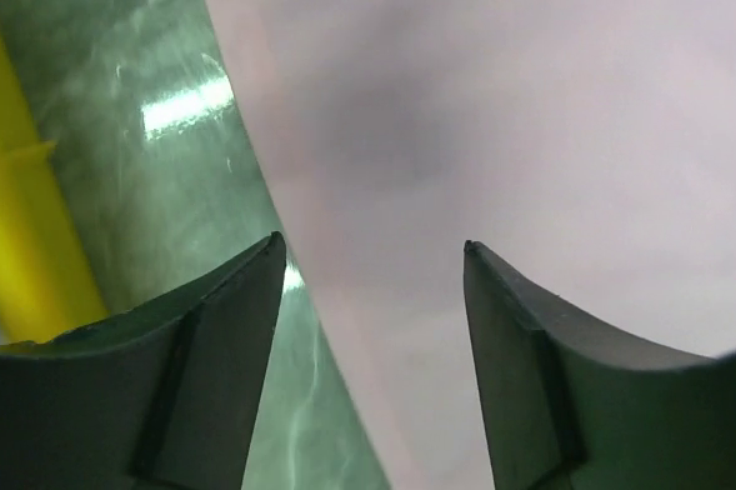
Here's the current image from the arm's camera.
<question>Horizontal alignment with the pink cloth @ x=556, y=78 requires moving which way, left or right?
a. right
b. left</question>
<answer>a</answer>
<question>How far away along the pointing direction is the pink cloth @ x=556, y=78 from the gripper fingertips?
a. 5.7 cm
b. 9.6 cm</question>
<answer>b</answer>
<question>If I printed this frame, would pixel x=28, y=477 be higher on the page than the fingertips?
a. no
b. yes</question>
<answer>a</answer>
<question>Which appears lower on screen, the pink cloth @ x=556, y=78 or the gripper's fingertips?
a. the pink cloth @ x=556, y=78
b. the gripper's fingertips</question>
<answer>b</answer>
